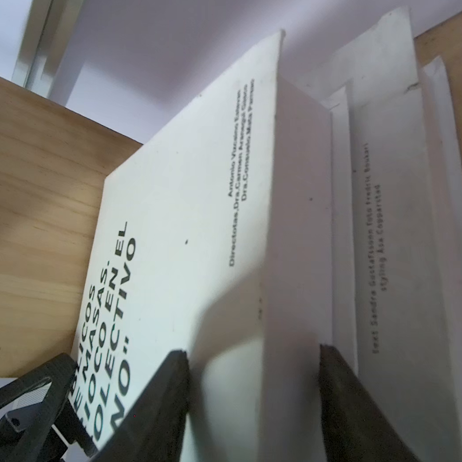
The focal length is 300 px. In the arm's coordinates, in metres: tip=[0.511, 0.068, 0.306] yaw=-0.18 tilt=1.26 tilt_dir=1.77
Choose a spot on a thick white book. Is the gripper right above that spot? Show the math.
Thick white book: at (208, 279)
Going straight down, the gripper lands at: (245, 363)
Error right in the image ≈ -0.003 m
Error up in the image ≈ 0.023 m
Image right, in the arm's axes = (cos(yaw), sin(yaw)) = (cos(-0.18), sin(-0.18)) = (0.984, -0.179)
Image up, in the arm's axes = (-sin(yaw), cos(yaw)) = (0.179, 0.984)
Move = error right × image right + error up × image up = -0.003 × (0.984, -0.179) + 0.023 × (0.179, 0.984) = (0.001, 0.023) m
Goal = tip + move = (0.511, 0.068) + (0.001, 0.023) = (0.512, 0.091) m
Distance to move = √(0.001² + 0.023²) = 0.023 m
Lined up (within 0.02 m)? 0.023 ≥ 0.02, so no
